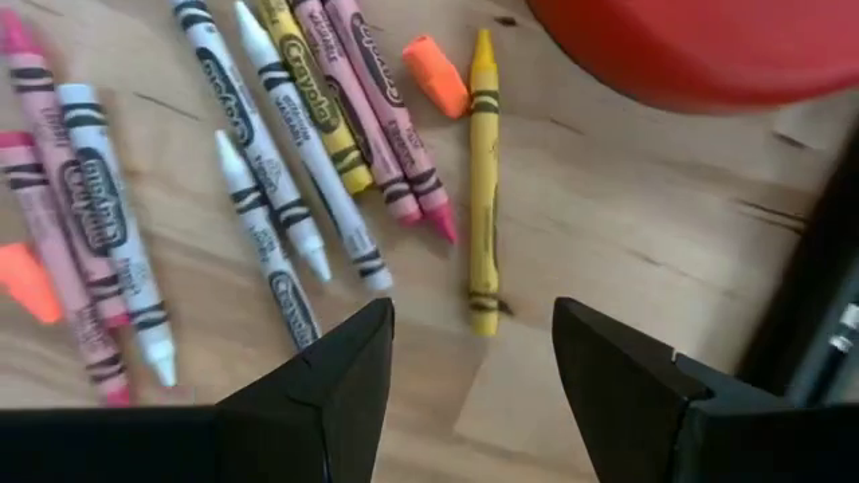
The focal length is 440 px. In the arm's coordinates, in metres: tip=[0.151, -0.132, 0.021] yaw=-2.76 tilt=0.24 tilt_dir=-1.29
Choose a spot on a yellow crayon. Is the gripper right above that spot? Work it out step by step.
Yellow crayon: pixel (485, 303)
Where the gripper would land: (468, 287)
Gap right in the picture ≈ 0.005 m
Gap up in the picture ≈ -0.005 m
Picture right, in the arm's axes = (cos(yaw), sin(yaw)) = (cos(-2.76), sin(-2.76)) = (-0.928, -0.372)
Picture up, in the arm's axes = (-sin(yaw), cos(yaw)) = (0.372, -0.928)
Move = gap right × picture right + gap up × picture up = 0.005 × (-0.928, -0.372) + (-0.005) × (0.372, -0.928) = (-0.007, 0.003) m
Target = tip + move = (0.151, -0.132) + (-0.007, 0.003) = (0.144, -0.129) m
Distance to move = √((-0.007)² + 0.003²) = 0.008 m
Lined up (within 0.02 m)? 0.008 < 0.02, so yes
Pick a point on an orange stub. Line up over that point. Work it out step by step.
Orange stub: pixel (434, 71)
Where the gripper would land: (468, 287)
Gap right in the picture ≈ -0.011 m
Gap up in the picture ≈ 0.065 m
Picture right, in the arm's axes = (cos(yaw), sin(yaw)) = (cos(-2.76), sin(-2.76)) = (-0.928, -0.372)
Picture up, in the arm's axes = (-sin(yaw), cos(yaw)) = (0.372, -0.928)
Move = gap right × picture right + gap up × picture up = -0.011 × (-0.928, -0.372) + 0.065 × (0.372, -0.928) = (0.034, -0.056) m
Target = tip + move = (0.151, -0.132) + (0.034, -0.056) = (0.185, -0.188) m
Distance to move = √(0.034² + (-0.056)²) = 0.066 m
Already lined up (within 0.02 m)? 0.066 ≥ 0.02, so no
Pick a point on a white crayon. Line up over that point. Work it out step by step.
White crayon: pixel (85, 120)
Where the gripper would land: (468, 287)
Gap right in the picture ≈ -0.111 m
Gap up in the picture ≈ 0.050 m
Picture right, in the arm's axes = (cos(yaw), sin(yaw)) = (cos(-2.76), sin(-2.76)) = (-0.928, -0.372)
Picture up, in the arm's axes = (-sin(yaw), cos(yaw)) = (0.372, -0.928)
Move = gap right × picture right + gap up × picture up = -0.111 × (-0.928, -0.372) + 0.050 × (0.372, -0.928) = (0.122, -0.005) m
Target = tip + move = (0.151, -0.132) + (0.122, -0.005) = (0.273, -0.137) m
Distance to move = √(0.122² + (-0.005)²) = 0.122 m
Already lined up (within 0.02 m)? 0.122 ≥ 0.02, so no
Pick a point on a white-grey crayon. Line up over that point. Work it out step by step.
White-grey crayon: pixel (246, 193)
Where the gripper would land: (468, 287)
Gap right in the picture ≈ -0.066 m
Gap up in the picture ≈ 0.030 m
Picture right, in the arm's axes = (cos(yaw), sin(yaw)) = (cos(-2.76), sin(-2.76)) = (-0.928, -0.372)
Picture up, in the arm's axes = (-sin(yaw), cos(yaw)) = (0.372, -0.928)
Move = gap right × picture right + gap up × picture up = -0.066 × (-0.928, -0.372) + 0.030 × (0.372, -0.928) = (0.072, -0.003) m
Target = tip + move = (0.151, -0.132) + (0.072, -0.003) = (0.223, -0.135) m
Distance to move = √(0.072² + (-0.003)²) = 0.072 m
Already lined up (within 0.02 m)? 0.072 ≥ 0.02, so no
